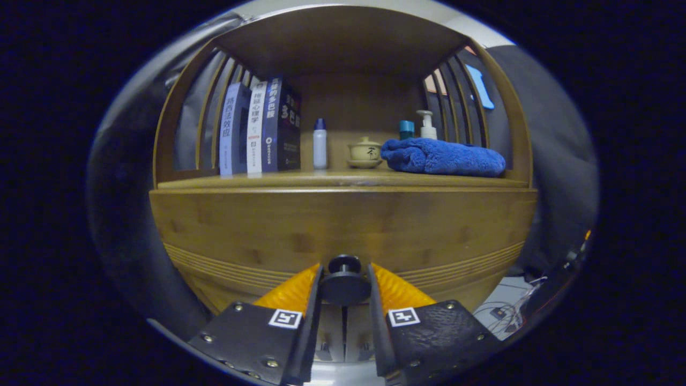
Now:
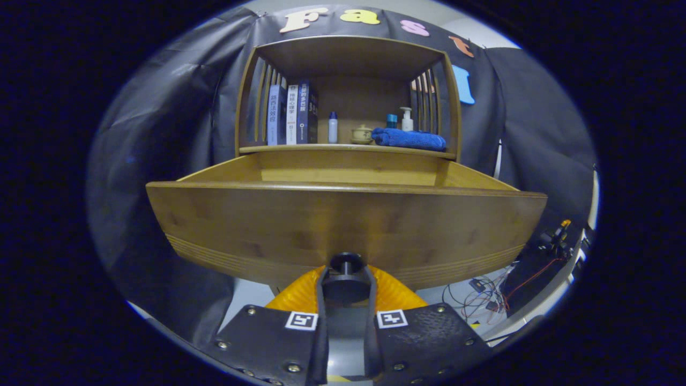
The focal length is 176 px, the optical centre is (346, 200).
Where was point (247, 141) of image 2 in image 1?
[176, 171]
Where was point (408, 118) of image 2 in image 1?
[429, 126]
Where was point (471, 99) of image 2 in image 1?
[490, 103]
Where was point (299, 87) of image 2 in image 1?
[268, 83]
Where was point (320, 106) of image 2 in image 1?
[304, 114]
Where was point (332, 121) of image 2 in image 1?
[318, 133]
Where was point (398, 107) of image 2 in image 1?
[413, 111]
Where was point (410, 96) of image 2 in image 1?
[426, 99]
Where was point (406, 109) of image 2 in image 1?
[425, 113]
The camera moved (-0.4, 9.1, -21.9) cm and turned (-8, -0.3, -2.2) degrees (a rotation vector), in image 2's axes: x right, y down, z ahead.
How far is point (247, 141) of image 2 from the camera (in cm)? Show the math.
Same point in image 1: (176, 171)
Lens distortion: too large to triangulate
Depth: about 38.3 cm
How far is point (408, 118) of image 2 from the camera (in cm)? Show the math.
Same point in image 1: (429, 126)
Lens distortion: too large to triangulate
Depth: about 57.7 cm
